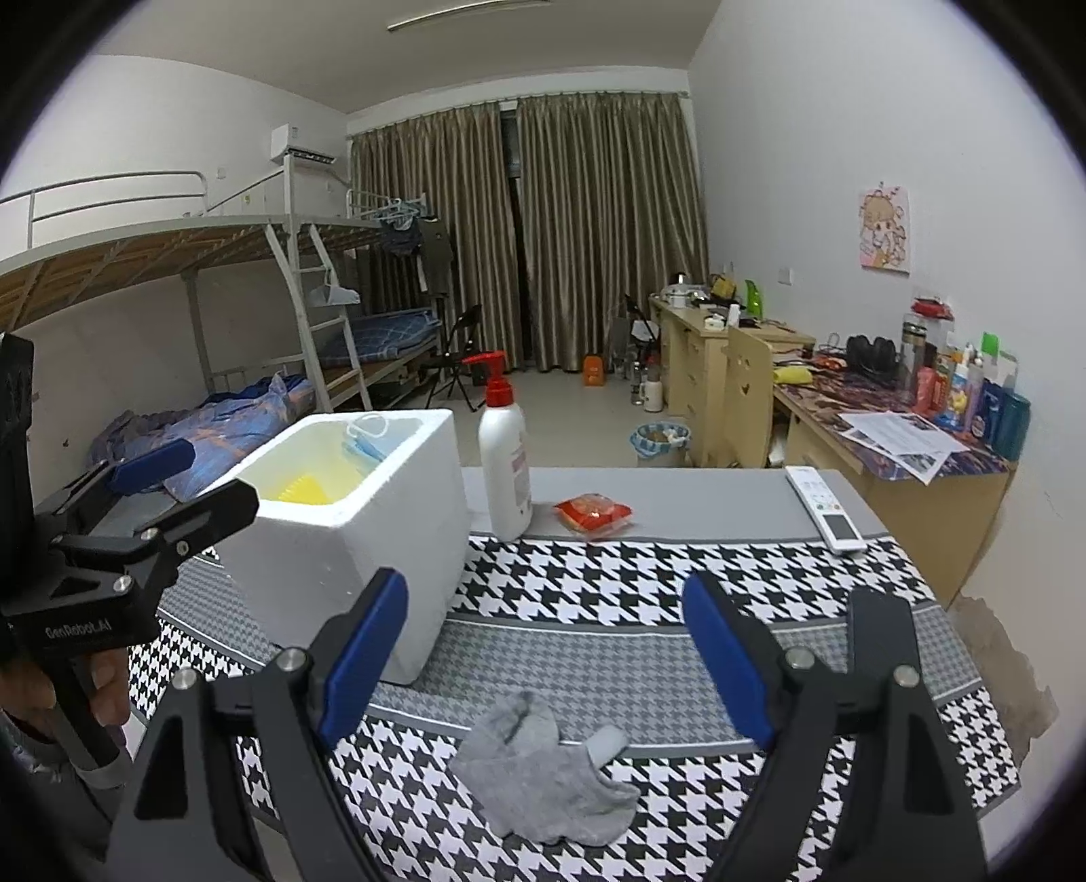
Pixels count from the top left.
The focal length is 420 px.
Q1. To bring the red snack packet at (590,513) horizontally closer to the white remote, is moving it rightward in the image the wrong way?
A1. no

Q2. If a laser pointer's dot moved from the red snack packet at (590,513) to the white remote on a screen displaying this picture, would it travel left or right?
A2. right

